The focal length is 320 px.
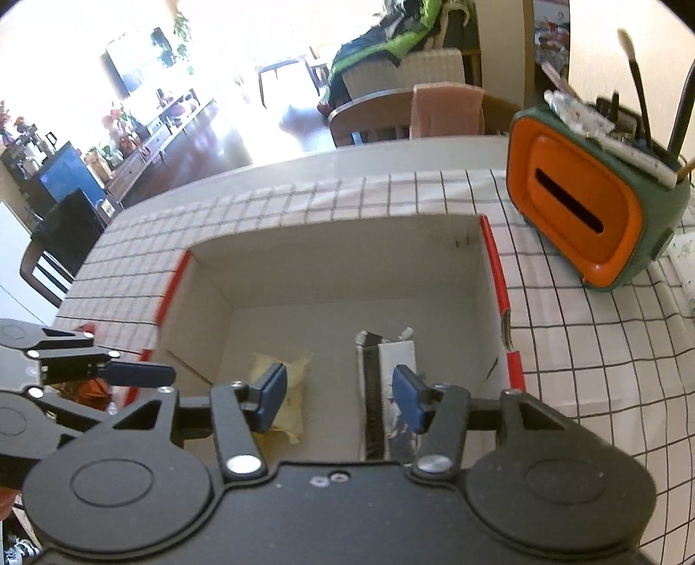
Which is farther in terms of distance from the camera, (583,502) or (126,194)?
(126,194)

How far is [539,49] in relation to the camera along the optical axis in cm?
196.0

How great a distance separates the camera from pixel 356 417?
0.865ft

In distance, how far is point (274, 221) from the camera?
44.7cm

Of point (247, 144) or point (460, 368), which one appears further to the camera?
point (247, 144)

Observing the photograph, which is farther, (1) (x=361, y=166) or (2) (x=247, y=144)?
(2) (x=247, y=144)

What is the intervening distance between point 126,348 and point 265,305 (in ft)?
0.753

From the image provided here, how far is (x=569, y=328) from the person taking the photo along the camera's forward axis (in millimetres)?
256

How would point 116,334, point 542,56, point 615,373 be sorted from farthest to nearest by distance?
point 542,56 > point 116,334 > point 615,373

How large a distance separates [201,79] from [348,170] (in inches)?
159.40

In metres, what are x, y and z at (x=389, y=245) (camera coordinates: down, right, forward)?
(-0.041, 0.040, 0.268)

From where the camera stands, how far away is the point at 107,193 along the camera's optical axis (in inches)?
77.14

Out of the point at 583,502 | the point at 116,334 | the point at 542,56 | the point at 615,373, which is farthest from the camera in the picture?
the point at 542,56

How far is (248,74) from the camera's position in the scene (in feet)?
11.574

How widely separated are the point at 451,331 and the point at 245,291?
21.3cm

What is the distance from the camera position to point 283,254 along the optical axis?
0.290 metres

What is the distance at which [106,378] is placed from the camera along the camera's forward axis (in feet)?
0.502

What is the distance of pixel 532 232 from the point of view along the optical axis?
332 mm

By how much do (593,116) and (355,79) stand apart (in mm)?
1604

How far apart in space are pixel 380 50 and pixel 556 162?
1518 millimetres

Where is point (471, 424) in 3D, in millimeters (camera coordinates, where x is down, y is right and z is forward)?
(37, 37, 82)

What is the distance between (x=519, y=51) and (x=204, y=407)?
2.138 meters

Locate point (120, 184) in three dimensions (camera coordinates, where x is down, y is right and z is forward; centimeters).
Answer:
(-90.4, -181.3, 209.7)
